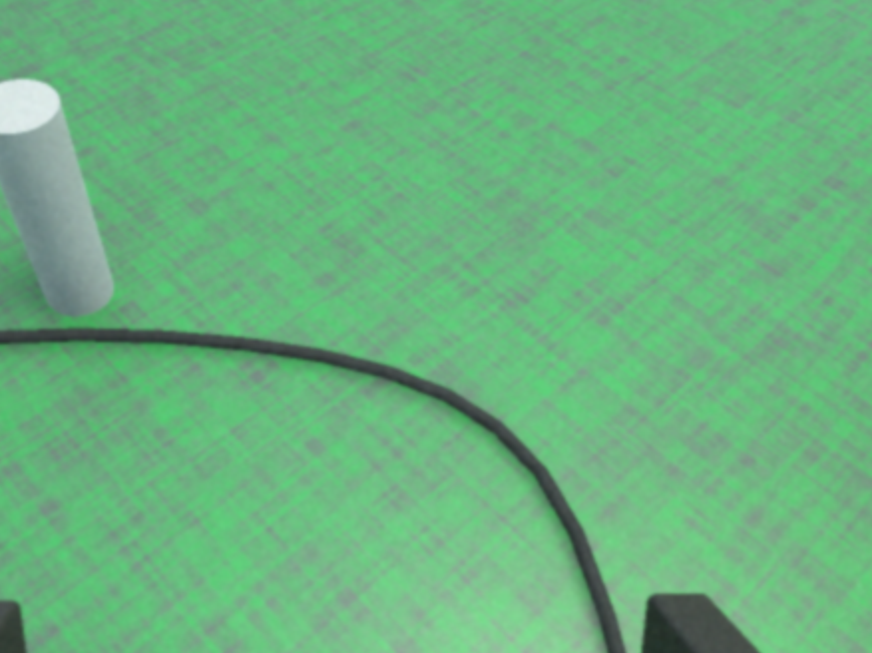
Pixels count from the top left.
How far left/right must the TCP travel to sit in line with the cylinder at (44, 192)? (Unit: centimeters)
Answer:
8.7 cm to the left
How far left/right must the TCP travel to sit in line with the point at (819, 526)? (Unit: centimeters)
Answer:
15.4 cm to the right
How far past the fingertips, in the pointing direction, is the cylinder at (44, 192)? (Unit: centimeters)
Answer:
15.6 cm
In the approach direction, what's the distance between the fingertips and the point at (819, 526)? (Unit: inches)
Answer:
5.3 in
